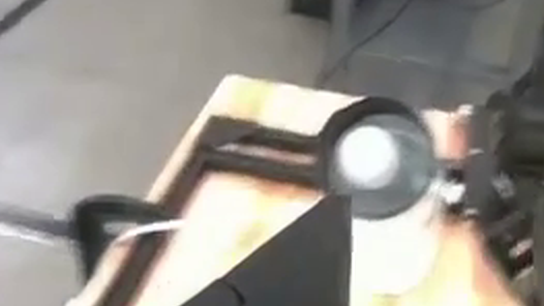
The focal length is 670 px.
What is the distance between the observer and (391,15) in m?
2.704

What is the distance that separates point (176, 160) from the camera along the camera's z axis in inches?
31.93

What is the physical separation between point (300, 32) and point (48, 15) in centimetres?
100.0

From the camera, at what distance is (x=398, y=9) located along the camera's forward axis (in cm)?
275.0

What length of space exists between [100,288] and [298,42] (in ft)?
6.869

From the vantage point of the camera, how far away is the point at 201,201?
2.543 ft

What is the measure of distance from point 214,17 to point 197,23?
7.7cm

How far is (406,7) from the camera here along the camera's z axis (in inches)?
108.45

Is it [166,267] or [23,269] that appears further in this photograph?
[23,269]

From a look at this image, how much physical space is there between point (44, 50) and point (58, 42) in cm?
6.6

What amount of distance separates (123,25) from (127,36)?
81 mm

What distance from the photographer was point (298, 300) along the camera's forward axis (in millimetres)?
70

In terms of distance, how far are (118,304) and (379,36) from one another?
6.820 ft

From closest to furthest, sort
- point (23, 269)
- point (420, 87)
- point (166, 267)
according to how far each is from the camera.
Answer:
point (166, 267), point (23, 269), point (420, 87)

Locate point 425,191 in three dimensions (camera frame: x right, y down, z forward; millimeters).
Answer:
(129, 32, 557)

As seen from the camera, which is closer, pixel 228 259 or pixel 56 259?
pixel 228 259

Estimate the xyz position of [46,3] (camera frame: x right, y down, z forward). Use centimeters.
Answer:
(-91.0, -62.2, 290.0)

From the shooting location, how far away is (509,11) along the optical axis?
9.031 ft

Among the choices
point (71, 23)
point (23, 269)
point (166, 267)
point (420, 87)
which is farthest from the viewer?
point (71, 23)

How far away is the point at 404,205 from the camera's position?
55.6 centimetres

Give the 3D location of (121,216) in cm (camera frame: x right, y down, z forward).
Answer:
(-14.9, 6.2, 72.1)

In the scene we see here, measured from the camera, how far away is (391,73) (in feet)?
7.829
